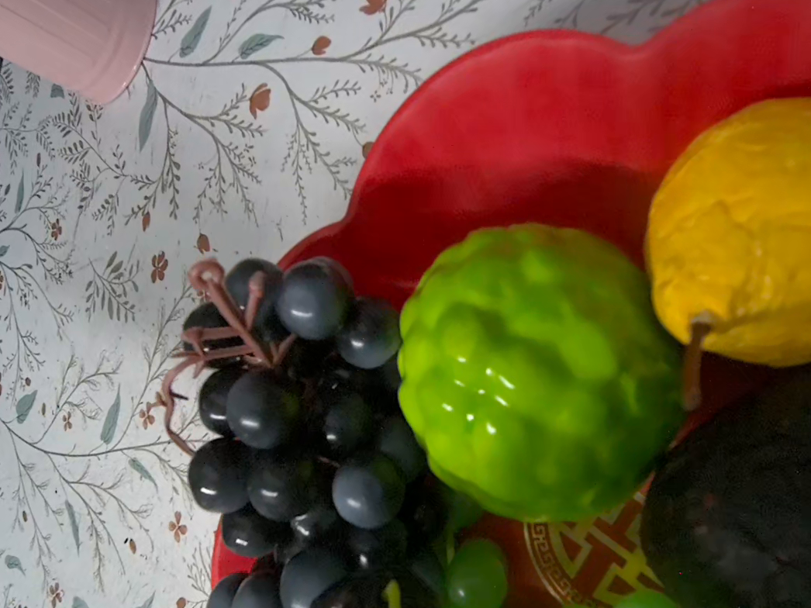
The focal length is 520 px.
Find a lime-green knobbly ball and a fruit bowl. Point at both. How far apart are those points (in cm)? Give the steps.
Lime-green knobbly ball: at (540, 361), depth ≈ 10.8 cm
Fruit bowl: at (545, 132), depth ≈ 14.7 cm
Offset in the image plane ≈ 6.2 cm
Depth offset = 14.7 - 10.8 = 3.9 cm
Total distance = sqrt(offset in the image plane^2 + depth offset^2) = sqrt(6.2^2 + 3.9^2) = 7.3 cm
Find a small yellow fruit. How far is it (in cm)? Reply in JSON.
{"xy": [803, 199], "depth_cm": 9.3}
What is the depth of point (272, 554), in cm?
15.0
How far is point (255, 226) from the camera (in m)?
0.259
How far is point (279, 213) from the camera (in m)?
0.250
